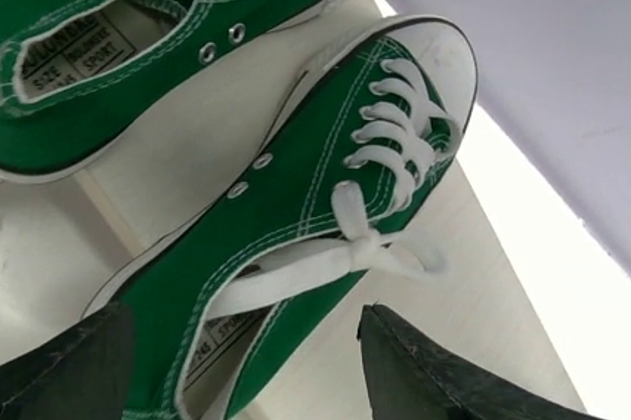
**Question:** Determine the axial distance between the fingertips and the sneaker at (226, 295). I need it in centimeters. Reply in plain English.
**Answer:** Along the gripper's pointing direction, the sneaker at (226, 295) lies ahead of the fingertips by 2.7 cm.

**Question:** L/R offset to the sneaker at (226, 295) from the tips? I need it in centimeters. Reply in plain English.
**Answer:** For the fingers to line up with the sneaker at (226, 295), the hand should shift 0.8 cm left.

